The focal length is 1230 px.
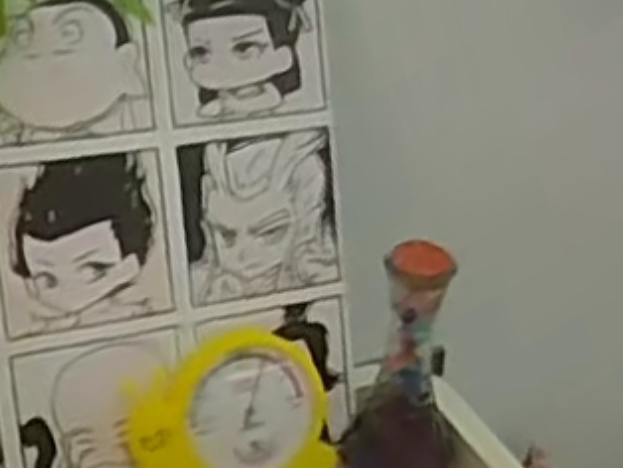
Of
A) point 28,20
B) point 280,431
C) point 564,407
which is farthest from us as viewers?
point 564,407

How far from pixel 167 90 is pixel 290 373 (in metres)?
0.172

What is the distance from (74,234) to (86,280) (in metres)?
0.025

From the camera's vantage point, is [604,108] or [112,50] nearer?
[112,50]

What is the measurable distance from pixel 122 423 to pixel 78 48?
20.3 centimetres

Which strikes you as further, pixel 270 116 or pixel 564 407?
pixel 564 407

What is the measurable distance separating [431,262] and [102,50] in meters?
0.202

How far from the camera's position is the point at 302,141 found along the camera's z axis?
695 mm

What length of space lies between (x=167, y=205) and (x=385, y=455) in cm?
18.8

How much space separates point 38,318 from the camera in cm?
65.7

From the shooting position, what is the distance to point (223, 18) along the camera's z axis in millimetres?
667

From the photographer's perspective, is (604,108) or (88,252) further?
(604,108)

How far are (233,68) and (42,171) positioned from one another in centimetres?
11.4

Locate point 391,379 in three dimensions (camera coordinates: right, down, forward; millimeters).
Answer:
(45, 81, 688)

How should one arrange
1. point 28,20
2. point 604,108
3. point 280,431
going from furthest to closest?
1. point 604,108
2. point 280,431
3. point 28,20

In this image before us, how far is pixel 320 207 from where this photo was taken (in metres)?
0.706

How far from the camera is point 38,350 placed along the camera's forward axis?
66.3cm

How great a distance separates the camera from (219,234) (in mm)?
690

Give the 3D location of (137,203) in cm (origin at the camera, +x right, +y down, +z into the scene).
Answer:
(-9.2, -1.6, 66.9)

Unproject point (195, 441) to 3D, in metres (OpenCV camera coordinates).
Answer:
(-0.063, 0.113, 0.681)

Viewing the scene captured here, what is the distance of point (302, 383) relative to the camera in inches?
27.75

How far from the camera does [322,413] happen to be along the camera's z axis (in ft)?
2.344

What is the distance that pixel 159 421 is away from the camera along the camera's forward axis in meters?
0.678
